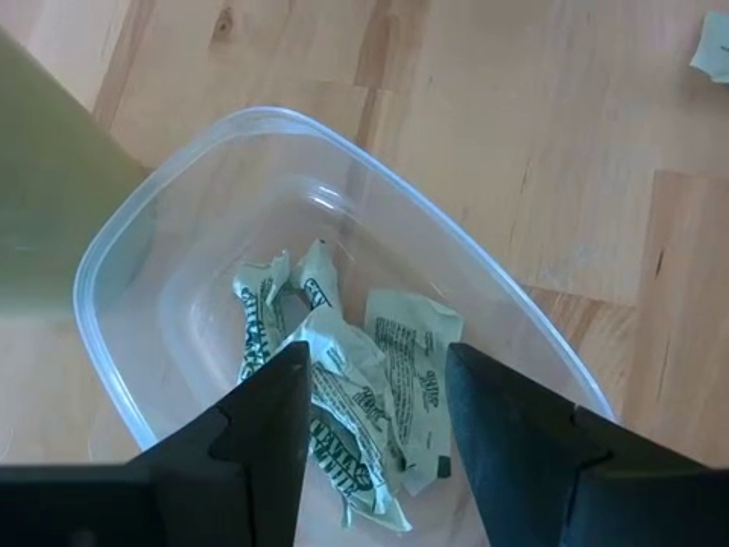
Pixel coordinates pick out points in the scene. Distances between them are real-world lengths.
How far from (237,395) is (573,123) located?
0.155 meters

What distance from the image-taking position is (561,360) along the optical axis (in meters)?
0.161

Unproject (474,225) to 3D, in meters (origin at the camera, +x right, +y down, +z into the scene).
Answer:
(0.038, -0.017, 0.173)

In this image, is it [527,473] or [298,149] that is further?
[298,149]

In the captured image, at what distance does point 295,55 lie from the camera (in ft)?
0.643

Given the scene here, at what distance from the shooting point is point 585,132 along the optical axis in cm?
17.6

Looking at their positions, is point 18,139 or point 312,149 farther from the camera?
point 312,149

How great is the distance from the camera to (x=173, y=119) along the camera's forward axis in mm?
196

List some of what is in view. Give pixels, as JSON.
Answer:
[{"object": "clear plastic bin", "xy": [149, 228]}]

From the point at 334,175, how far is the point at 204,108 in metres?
0.063

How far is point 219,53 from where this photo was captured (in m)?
0.200

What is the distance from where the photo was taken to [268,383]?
82mm

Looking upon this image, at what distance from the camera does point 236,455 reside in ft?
0.193

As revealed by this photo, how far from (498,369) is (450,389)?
16 millimetres

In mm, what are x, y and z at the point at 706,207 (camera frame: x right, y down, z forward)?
(112, -22, 166)

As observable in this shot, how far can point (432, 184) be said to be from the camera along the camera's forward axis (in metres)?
0.178

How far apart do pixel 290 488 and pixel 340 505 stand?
0.087m

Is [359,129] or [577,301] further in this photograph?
[359,129]
